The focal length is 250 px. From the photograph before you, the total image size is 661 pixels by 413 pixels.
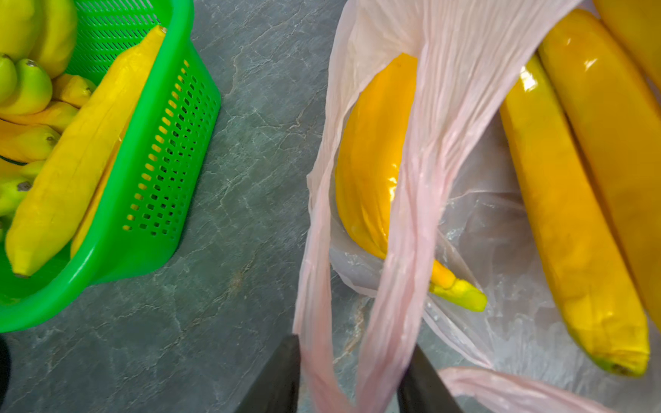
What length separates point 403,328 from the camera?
0.082 metres

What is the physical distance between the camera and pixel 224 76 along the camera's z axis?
11.80 inches

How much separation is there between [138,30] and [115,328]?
26.8cm

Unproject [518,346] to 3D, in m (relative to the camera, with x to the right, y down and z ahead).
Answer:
(0.129, 0.090, 0.168)

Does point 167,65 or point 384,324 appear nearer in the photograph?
point 384,324

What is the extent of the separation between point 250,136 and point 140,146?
0.366 feet

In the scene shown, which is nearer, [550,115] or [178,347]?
[550,115]

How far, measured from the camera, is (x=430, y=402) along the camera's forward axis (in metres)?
0.062

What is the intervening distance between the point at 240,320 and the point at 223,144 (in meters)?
0.166

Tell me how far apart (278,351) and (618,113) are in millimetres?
189

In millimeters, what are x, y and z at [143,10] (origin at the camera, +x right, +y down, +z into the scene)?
(-168, -166, 236)

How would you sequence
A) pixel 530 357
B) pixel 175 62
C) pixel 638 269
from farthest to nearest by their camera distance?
pixel 175 62
pixel 530 357
pixel 638 269

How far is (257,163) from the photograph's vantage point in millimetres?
258

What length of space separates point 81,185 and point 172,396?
0.577ft

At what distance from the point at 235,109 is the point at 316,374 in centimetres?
26.4

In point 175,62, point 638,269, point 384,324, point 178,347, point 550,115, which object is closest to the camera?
point 384,324

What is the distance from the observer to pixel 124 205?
0.165m

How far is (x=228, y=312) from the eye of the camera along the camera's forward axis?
0.737 feet

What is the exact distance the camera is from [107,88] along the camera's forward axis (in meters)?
0.233

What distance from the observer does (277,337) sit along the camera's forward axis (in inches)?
8.25

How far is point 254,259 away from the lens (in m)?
0.232

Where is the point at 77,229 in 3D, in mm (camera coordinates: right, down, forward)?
(-192, 16, 201)

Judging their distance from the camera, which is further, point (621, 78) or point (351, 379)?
point (351, 379)
